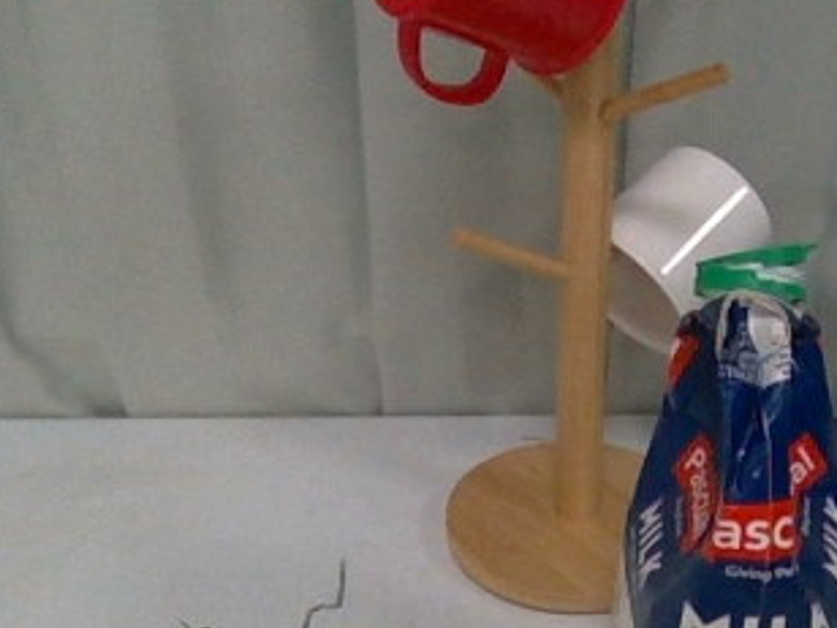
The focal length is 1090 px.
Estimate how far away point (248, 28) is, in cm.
48.3
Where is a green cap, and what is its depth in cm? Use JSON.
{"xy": [770, 273], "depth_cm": 28.9}
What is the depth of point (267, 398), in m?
0.609
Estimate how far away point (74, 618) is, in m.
0.479
